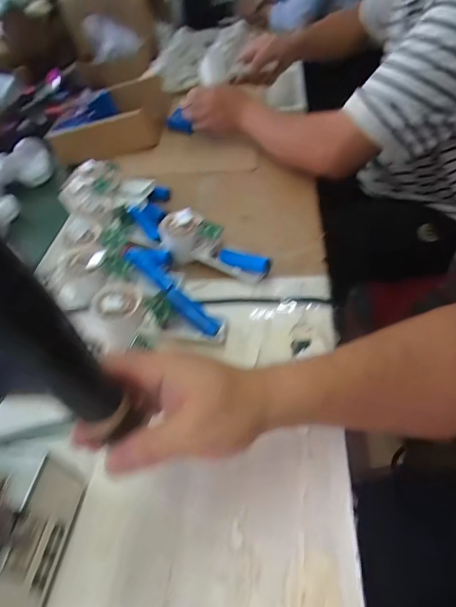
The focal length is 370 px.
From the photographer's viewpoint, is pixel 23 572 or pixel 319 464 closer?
pixel 23 572

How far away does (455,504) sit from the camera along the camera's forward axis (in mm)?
404

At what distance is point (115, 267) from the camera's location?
478 millimetres

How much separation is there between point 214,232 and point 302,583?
38.1cm

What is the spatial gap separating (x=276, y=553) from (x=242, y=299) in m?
0.269

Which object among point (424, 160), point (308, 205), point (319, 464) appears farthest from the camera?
point (424, 160)

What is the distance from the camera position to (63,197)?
63.3 centimetres

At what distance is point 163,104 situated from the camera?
960 millimetres

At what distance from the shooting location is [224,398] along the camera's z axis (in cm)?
24.2

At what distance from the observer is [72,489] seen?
327mm

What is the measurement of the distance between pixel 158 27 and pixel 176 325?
1.465m

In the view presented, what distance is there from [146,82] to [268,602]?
3.347 ft

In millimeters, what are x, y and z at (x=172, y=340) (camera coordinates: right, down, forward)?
(-64, 42, 423)

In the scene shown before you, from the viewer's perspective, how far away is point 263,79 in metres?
0.844

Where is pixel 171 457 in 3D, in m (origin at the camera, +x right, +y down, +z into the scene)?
(-0.036, 0.099, 0.237)

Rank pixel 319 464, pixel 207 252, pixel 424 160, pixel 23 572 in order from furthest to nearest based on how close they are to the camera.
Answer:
1. pixel 424 160
2. pixel 207 252
3. pixel 319 464
4. pixel 23 572

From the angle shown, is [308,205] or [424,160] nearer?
[308,205]

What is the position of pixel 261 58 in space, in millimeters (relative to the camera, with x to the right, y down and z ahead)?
(76, -554, 837)

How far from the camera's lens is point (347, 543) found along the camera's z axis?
11.43 inches

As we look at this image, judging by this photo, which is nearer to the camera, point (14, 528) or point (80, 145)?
point (14, 528)

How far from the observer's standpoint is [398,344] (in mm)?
296

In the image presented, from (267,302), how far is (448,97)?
36.7cm

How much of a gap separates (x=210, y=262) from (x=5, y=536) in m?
0.357
